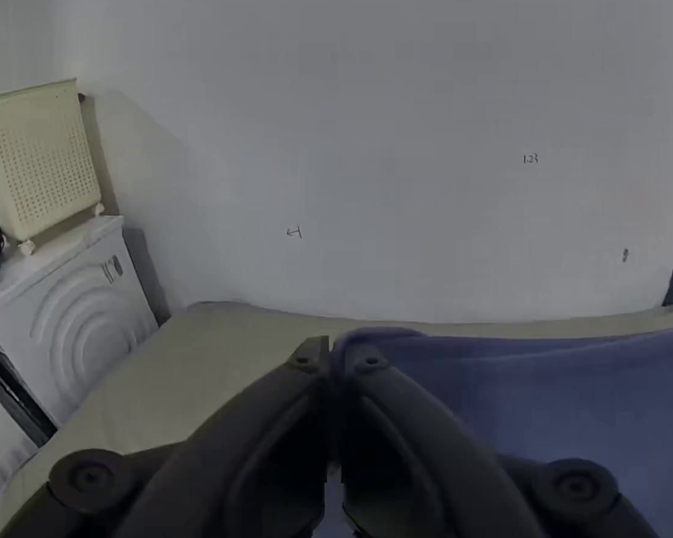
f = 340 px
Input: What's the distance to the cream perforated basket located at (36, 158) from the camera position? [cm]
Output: Somewhere near 76.1 cm.
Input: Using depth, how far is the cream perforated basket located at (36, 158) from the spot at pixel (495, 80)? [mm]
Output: It's about 1314 mm.
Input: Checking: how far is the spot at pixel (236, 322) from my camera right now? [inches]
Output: It's about 41.6 in away.
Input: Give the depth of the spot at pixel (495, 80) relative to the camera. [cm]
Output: The camera is 64.6 cm from the spot at pixel (495, 80).
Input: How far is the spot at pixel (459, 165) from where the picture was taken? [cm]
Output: The depth is 77.4 cm.
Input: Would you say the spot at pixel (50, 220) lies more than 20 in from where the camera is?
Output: yes
